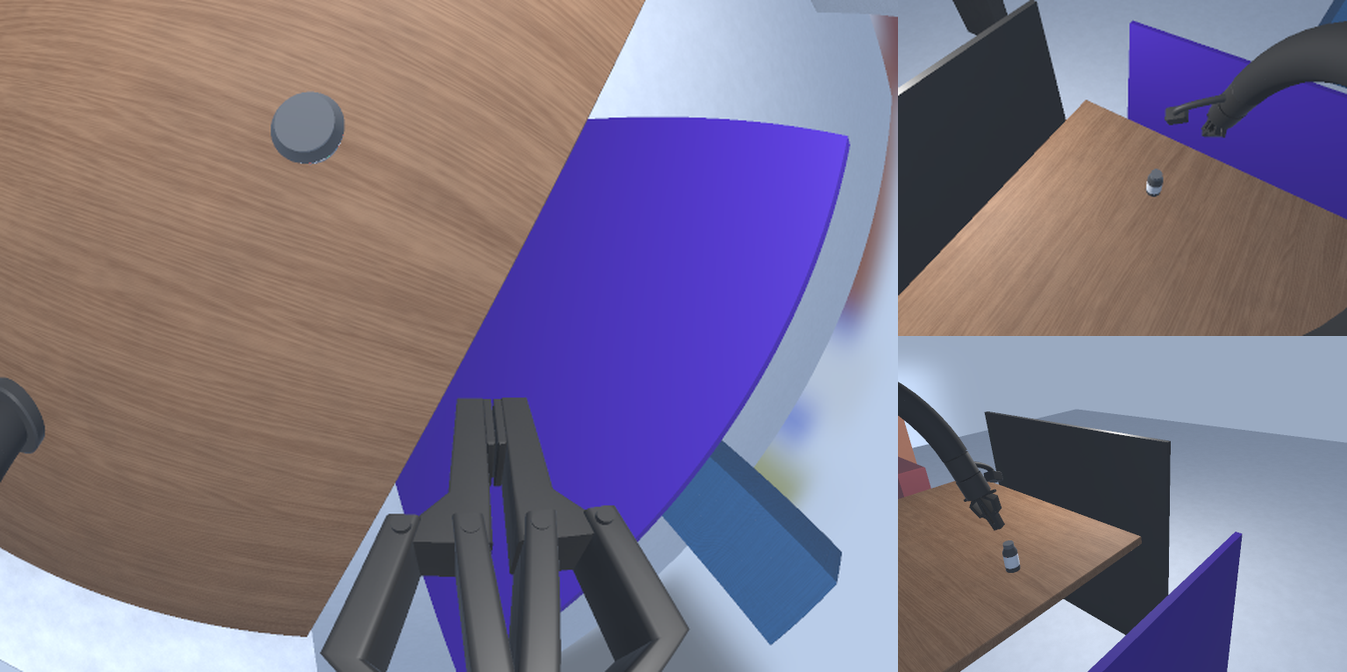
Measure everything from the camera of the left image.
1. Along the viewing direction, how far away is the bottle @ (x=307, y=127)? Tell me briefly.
The distance between the lens and the bottle @ (x=307, y=127) is 156 mm.
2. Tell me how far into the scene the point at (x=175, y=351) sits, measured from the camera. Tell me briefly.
The point at (x=175, y=351) lies at roughly 262 mm from the camera.
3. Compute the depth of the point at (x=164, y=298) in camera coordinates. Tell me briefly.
Relative to the camera, the point at (x=164, y=298) sits at a depth of 241 mm.
